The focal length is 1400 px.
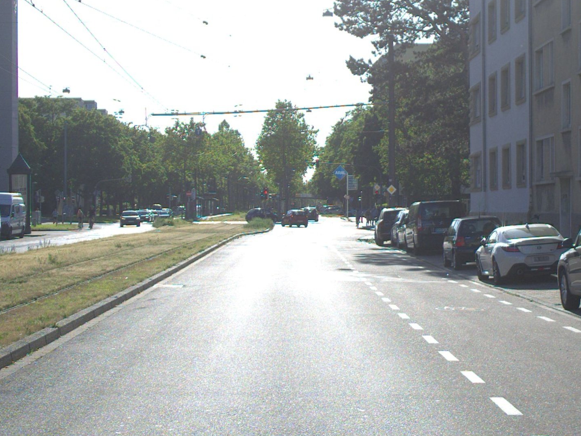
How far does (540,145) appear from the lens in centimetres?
5098

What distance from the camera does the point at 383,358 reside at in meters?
15.8

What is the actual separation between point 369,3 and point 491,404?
65930 mm

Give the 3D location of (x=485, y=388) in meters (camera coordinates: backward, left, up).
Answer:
(-13.08, -1.83, -1.59)

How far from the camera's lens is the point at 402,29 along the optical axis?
260ft

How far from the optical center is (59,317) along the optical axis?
19558 mm

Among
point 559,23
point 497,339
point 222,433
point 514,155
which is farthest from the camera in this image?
point 514,155

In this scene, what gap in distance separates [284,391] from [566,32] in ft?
115

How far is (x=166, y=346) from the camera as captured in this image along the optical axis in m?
17.0

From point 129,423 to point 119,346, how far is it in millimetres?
6296

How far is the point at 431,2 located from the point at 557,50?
87.8 ft

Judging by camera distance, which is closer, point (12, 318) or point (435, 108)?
point (12, 318)

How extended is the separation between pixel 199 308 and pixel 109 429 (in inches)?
524

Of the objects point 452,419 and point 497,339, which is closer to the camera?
point 452,419

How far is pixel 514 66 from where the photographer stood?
5682 cm

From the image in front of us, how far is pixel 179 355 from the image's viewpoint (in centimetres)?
1587

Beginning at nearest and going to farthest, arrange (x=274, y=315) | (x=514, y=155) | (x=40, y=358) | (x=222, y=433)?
1. (x=222, y=433)
2. (x=40, y=358)
3. (x=274, y=315)
4. (x=514, y=155)

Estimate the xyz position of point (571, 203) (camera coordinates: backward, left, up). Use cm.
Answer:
(-4500, -909, 46)

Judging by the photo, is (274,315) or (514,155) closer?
(274,315)

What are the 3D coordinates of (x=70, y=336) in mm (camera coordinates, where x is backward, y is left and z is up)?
(-17100, 2693, -1445)

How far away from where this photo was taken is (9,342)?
52.7 feet

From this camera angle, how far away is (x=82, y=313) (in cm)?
2035

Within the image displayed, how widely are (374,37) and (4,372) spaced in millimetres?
67235
